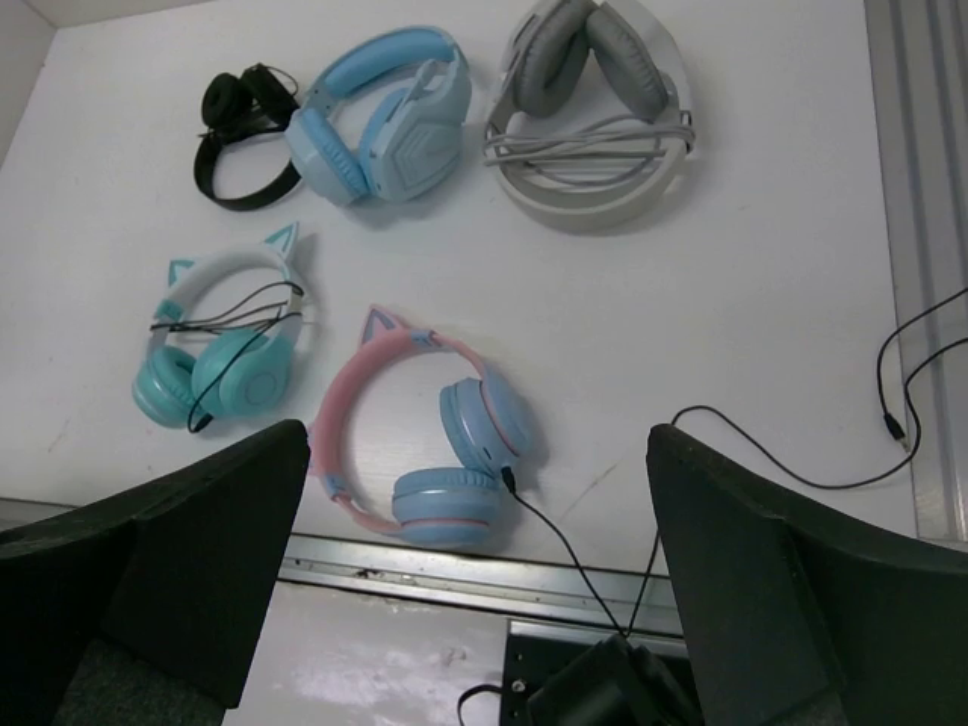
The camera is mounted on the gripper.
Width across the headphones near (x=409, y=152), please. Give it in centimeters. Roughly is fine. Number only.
19
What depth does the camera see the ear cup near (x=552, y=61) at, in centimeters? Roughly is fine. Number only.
55
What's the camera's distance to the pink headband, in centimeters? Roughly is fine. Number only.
56
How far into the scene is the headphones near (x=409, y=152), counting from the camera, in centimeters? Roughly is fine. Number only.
56
